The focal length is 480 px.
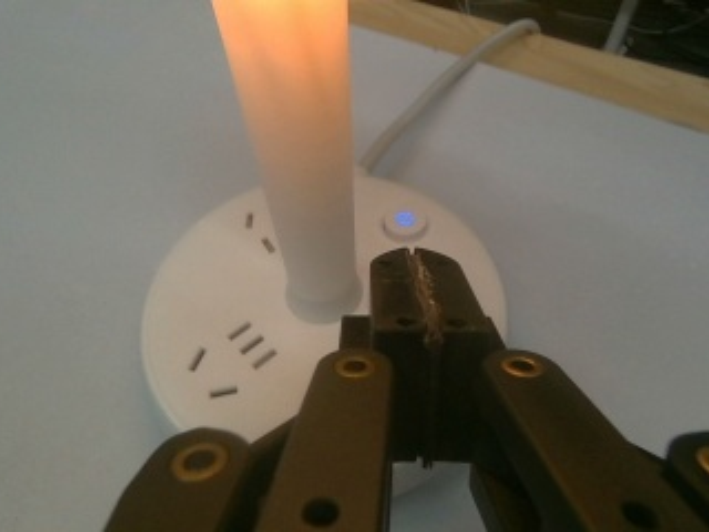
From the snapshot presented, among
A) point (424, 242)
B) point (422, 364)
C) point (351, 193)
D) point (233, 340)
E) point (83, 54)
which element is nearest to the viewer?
point (422, 364)

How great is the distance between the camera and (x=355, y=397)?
2.50 inches

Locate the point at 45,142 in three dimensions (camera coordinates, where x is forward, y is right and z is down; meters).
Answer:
(0.253, -0.161, -0.064)

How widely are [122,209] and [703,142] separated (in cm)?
29.4

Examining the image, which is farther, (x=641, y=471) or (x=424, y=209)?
(x=424, y=209)

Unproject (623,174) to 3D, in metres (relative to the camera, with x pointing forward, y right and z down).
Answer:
(0.234, 0.133, -0.045)

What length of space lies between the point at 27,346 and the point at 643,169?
28.1cm

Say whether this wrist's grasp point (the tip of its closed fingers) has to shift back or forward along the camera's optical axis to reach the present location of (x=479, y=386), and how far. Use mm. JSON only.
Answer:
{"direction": "back", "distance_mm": 44}

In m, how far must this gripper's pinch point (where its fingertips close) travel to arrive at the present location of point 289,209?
0.03

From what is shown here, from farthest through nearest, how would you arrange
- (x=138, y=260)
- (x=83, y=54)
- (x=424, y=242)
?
(x=83, y=54), (x=138, y=260), (x=424, y=242)

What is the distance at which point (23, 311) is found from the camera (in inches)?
7.37

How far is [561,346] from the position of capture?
175mm

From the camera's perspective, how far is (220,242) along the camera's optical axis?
6.62 inches

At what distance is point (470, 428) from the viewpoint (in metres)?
0.07

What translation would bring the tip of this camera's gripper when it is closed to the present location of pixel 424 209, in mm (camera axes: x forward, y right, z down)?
(65, 15, -27)

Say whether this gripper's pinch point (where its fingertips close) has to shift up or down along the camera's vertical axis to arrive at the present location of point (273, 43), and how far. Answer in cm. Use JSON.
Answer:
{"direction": "up", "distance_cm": 4.3}

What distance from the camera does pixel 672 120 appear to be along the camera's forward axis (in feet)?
0.97

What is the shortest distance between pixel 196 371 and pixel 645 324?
0.16 m

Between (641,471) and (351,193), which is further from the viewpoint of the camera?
(351,193)

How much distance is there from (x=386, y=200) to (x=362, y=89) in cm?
12.7

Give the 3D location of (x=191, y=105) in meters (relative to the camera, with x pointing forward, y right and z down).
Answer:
(0.272, -0.092, -0.091)

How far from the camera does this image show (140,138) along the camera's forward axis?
0.25 m

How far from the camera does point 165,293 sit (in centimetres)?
15.6

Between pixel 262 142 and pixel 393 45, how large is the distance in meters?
0.25

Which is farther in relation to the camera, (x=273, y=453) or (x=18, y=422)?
(x=18, y=422)

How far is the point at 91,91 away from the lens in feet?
0.92

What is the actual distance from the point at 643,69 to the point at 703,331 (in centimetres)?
23.4
